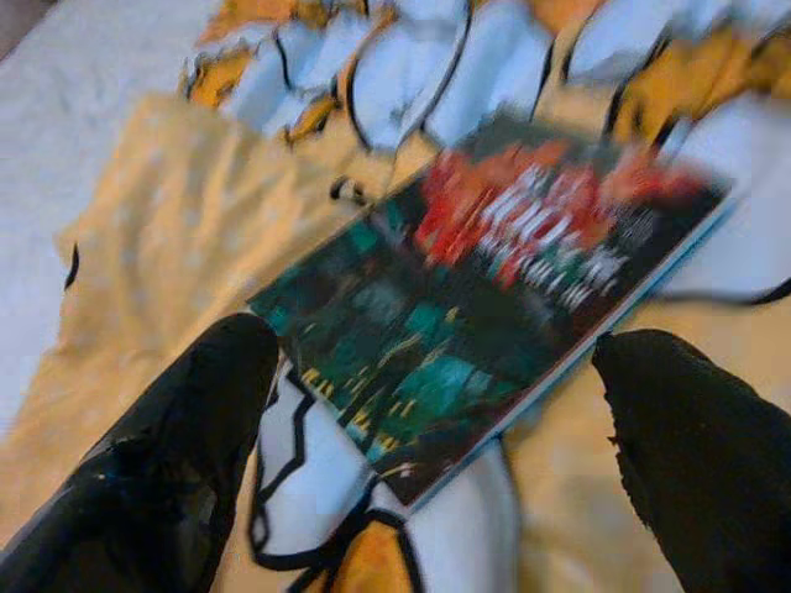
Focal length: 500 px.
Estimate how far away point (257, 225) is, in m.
0.292
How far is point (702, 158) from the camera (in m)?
0.225
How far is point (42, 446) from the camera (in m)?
0.312
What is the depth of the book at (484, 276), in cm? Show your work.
Physical size ~ 18.6 cm
Edge pixels: (329, 406), (636, 150)
Size in the image = sqrt((636 - 329)**2 + (406 - 150)**2) = 400 px
Depth = focal length * physical size / size in the image = 500 * 18.6 / 400 = 23.2 cm
